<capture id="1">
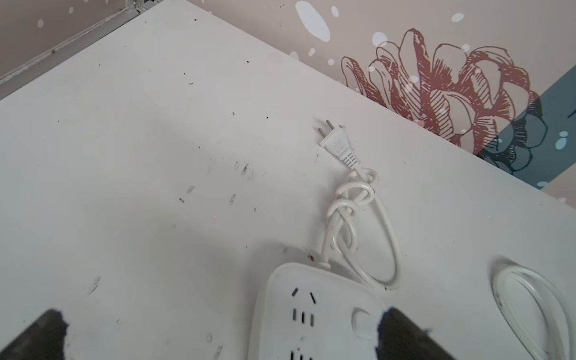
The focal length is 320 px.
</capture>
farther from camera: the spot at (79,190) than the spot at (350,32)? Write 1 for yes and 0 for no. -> 0
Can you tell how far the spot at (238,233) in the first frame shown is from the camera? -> 0.287 m
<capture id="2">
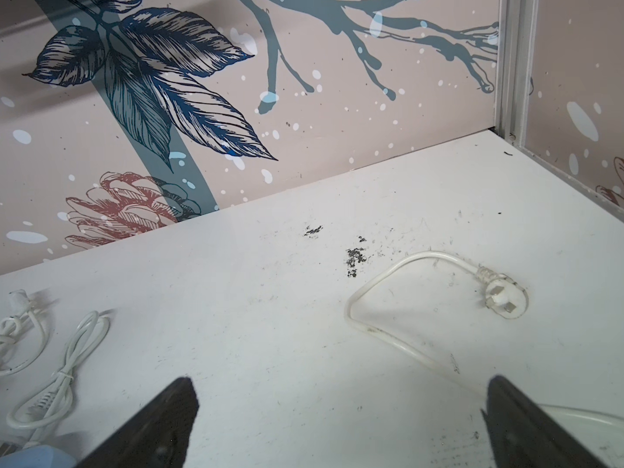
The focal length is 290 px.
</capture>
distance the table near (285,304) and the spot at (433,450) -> 0.194 m
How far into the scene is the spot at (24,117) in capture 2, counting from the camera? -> 0.512 m
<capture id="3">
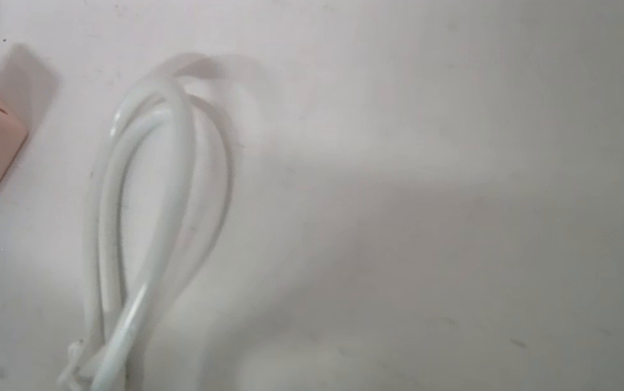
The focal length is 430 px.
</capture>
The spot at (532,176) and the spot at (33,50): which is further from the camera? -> the spot at (33,50)
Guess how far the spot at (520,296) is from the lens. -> 0.099 m
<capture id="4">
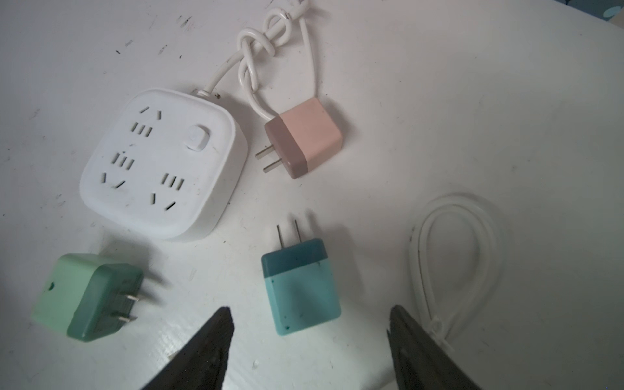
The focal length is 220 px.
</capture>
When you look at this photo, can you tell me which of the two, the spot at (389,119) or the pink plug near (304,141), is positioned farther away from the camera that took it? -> the spot at (389,119)
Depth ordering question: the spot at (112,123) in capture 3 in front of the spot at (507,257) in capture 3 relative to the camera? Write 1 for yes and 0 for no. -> 0
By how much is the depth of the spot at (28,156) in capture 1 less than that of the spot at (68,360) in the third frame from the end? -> 0.144 m
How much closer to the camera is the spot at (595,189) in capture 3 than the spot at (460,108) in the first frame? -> 0.379 m
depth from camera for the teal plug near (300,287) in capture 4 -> 0.131 m
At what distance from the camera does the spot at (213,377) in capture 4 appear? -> 0.078 m
